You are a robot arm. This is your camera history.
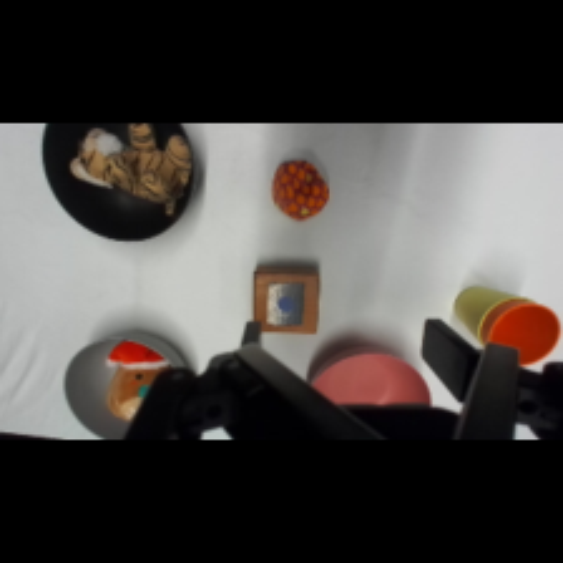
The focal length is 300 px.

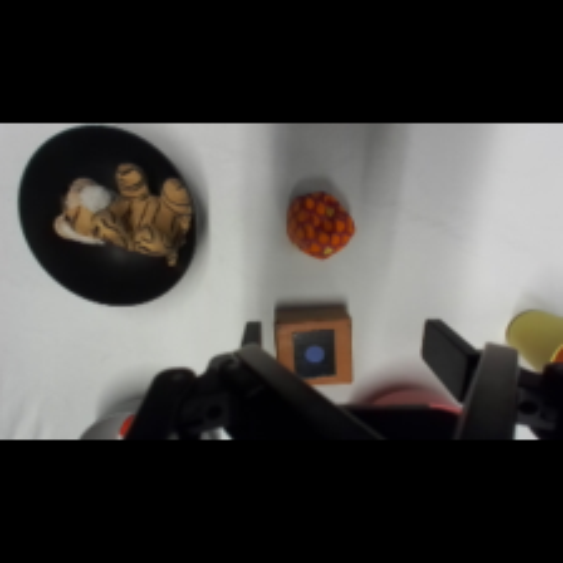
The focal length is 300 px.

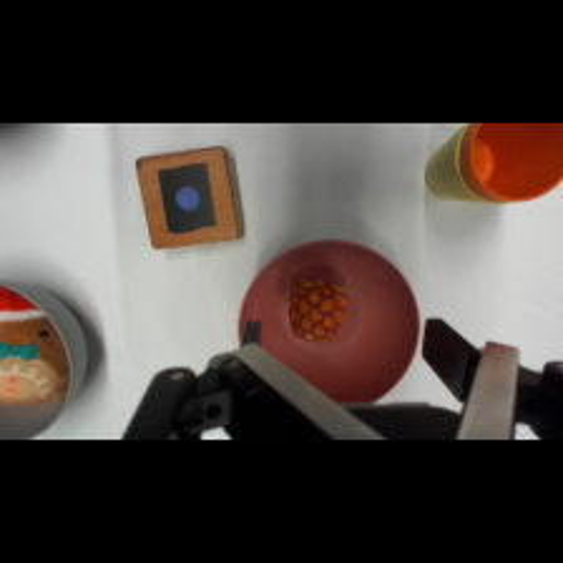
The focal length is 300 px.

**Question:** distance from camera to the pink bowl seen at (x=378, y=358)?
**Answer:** about 33.1cm

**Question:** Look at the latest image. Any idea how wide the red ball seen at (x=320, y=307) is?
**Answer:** about 6.1cm

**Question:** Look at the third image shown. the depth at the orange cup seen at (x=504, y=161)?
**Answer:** about 28.9cm

